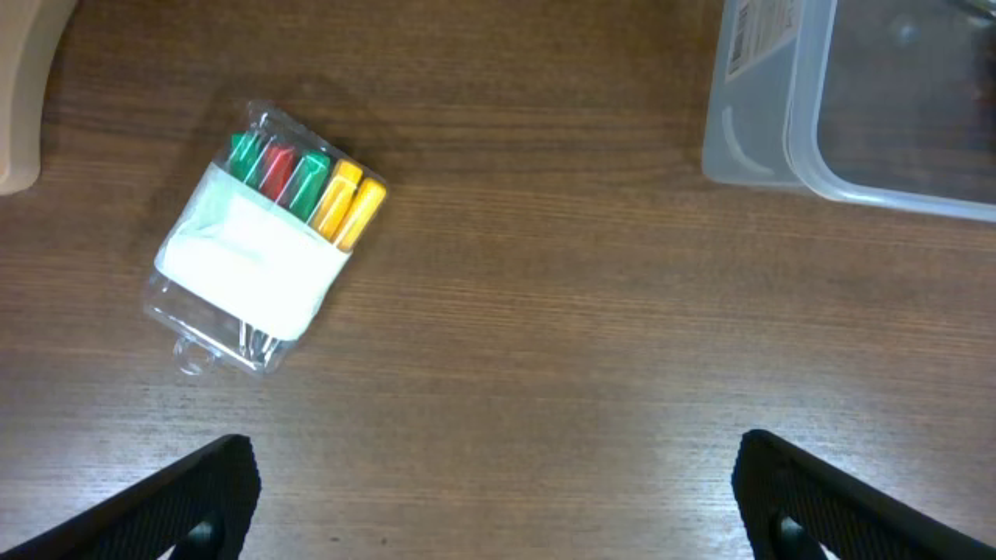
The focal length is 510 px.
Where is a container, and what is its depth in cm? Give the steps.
Pixel: (254, 255)
Endpoints: (183, 211), (324, 296)
Apparent size = sqrt((324 - 183)^2 + (296 - 211)^2) = 165 px
Actual size: about 6.9 cm
Distance = focal length * actual size / apparent size = 510 * 6.9 / 165 = 21.3 cm
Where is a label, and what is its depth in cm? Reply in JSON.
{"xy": [766, 24], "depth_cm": 19.2}
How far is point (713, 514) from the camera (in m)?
0.268
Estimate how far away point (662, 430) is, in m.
0.262
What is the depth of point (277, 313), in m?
0.225
